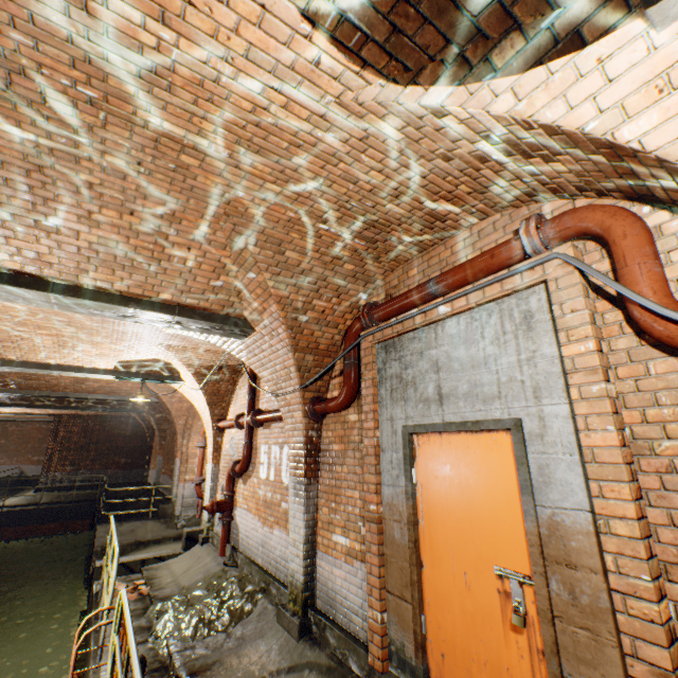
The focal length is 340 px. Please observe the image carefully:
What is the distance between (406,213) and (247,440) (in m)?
5.72

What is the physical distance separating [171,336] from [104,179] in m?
4.40

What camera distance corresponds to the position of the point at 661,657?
170cm

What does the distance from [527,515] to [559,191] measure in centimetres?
234

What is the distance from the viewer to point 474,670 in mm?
2557

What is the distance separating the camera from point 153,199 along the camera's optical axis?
2.93m

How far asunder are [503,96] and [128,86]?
2135 millimetres

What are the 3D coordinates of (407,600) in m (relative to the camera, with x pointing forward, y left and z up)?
(3.14, -0.63, -2.42)

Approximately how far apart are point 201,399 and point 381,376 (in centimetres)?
653

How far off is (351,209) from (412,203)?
0.55 m

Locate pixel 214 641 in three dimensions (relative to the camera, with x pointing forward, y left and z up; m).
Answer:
(4.63, 1.70, -4.13)

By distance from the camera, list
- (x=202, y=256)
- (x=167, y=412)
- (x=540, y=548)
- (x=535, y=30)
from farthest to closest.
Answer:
1. (x=167, y=412)
2. (x=202, y=256)
3. (x=540, y=548)
4. (x=535, y=30)

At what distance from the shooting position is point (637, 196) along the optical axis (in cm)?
214

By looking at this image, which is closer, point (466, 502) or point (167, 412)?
point (466, 502)

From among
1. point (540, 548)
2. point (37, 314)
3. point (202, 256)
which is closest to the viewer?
point (540, 548)

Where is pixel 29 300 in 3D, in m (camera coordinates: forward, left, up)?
(3.82, 3.49, 0.44)

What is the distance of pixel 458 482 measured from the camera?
2.92m

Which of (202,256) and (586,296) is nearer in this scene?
(586,296)

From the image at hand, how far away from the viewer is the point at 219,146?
244 cm

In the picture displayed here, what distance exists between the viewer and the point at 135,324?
5.96 metres

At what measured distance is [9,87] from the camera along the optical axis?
203 centimetres

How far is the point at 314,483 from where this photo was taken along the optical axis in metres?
4.85

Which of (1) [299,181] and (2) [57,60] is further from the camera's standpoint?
(1) [299,181]
